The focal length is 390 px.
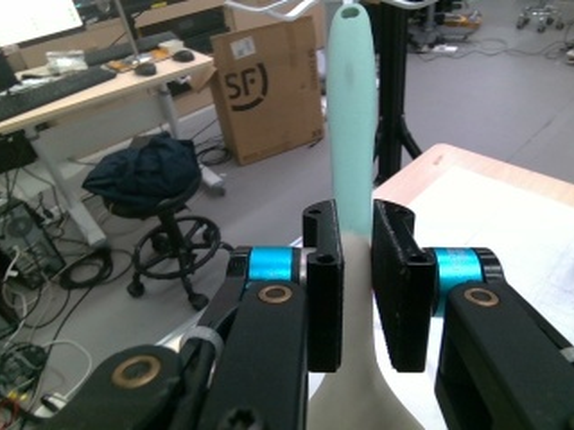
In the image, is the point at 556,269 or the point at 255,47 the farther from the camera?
the point at 255,47

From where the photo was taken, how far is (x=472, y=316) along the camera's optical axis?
62mm

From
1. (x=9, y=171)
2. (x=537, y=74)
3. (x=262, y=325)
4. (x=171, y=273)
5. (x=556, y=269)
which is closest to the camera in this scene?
(x=262, y=325)

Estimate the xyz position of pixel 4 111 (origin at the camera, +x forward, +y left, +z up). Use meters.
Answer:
(1.296, 0.888, 0.326)

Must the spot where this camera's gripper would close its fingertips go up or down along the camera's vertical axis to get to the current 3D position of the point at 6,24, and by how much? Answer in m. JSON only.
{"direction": "up", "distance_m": 0.641}

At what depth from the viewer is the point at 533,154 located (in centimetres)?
188.3

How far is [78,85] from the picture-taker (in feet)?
4.700

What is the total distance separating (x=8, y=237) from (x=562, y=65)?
3461mm

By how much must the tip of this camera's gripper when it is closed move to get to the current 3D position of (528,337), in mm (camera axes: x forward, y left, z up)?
(-56, -18, -11)

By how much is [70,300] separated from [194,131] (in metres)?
1.331

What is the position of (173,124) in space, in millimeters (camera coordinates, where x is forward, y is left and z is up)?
(1879, 531, 427)

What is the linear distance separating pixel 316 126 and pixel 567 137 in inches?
53.53

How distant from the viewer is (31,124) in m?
1.301

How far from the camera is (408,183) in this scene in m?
0.776

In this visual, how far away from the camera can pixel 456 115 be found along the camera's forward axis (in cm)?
231.0

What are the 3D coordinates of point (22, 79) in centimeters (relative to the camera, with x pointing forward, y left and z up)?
(151.2, 97.3, 50.1)

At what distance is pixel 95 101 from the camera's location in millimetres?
1365

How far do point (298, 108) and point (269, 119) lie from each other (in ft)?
0.565

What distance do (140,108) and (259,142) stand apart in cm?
58.8

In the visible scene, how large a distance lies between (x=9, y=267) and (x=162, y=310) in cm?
52.4

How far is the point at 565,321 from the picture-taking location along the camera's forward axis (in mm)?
479

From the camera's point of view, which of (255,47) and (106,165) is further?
(255,47)

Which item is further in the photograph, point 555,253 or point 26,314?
point 26,314

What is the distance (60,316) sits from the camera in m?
1.466

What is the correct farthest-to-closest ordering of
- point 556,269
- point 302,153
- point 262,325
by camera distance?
point 302,153
point 556,269
point 262,325

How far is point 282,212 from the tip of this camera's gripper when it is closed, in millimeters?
1650

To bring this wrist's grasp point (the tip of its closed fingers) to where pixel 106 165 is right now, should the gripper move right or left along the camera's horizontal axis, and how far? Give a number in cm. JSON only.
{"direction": "left", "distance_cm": 55.5}
